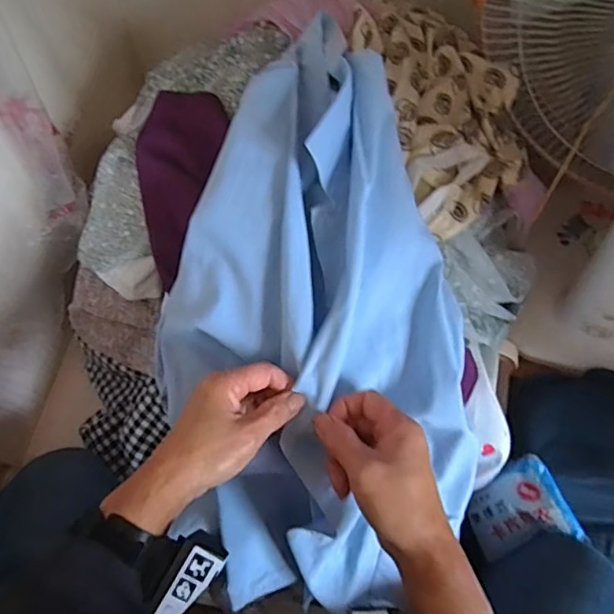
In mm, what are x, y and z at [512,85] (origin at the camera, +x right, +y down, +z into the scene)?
(209, -226, 554)

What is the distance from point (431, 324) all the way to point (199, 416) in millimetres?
204

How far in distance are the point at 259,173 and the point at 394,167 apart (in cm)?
11.4

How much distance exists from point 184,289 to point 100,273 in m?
0.142

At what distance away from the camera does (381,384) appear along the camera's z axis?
0.451 metres

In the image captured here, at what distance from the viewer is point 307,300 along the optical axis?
43.1cm

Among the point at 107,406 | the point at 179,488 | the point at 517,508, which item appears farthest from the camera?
the point at 107,406

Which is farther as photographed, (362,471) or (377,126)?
(377,126)

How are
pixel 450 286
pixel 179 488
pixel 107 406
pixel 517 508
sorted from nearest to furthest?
pixel 179 488 → pixel 450 286 → pixel 517 508 → pixel 107 406

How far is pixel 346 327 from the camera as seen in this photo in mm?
422

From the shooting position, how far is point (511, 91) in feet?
1.817

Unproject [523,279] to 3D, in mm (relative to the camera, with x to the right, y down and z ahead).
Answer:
(214, -28, 543)

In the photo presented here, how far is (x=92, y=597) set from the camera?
0.334 meters

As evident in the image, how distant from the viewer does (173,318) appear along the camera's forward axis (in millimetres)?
476

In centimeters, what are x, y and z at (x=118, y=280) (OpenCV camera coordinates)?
(-19.6, -2.8, 55.6)

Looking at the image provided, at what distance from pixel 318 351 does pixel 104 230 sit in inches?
11.11

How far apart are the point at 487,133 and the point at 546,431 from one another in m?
0.343

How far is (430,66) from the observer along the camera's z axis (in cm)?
54.5

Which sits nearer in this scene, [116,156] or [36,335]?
[116,156]

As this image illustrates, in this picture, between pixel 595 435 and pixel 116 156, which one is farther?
pixel 595 435

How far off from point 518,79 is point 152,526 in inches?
20.76

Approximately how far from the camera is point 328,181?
0.450 meters

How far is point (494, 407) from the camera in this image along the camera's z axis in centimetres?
58.2
